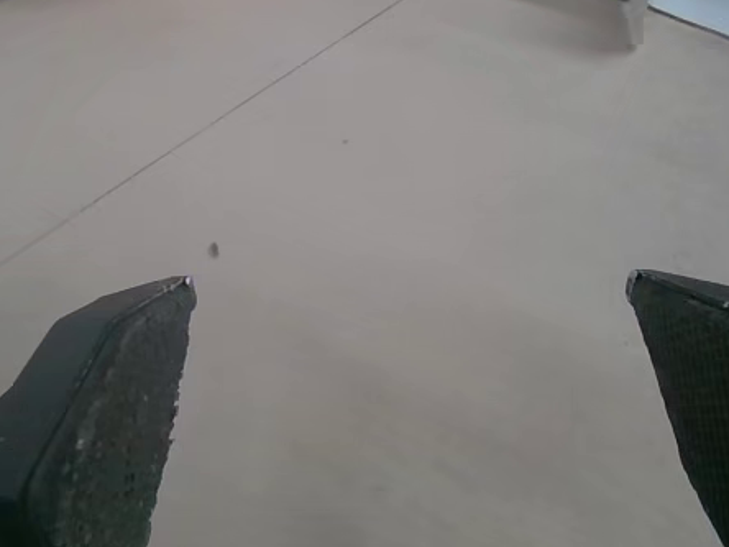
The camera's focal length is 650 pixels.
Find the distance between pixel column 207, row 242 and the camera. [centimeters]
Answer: 24.2 centimeters.
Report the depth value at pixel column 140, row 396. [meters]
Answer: 0.078 meters.
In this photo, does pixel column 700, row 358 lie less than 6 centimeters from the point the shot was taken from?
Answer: No.
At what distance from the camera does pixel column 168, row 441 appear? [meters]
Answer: 0.088 meters.
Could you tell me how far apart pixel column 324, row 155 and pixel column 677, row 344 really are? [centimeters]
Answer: 20.8 centimeters.
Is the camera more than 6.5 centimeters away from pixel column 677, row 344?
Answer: Yes.
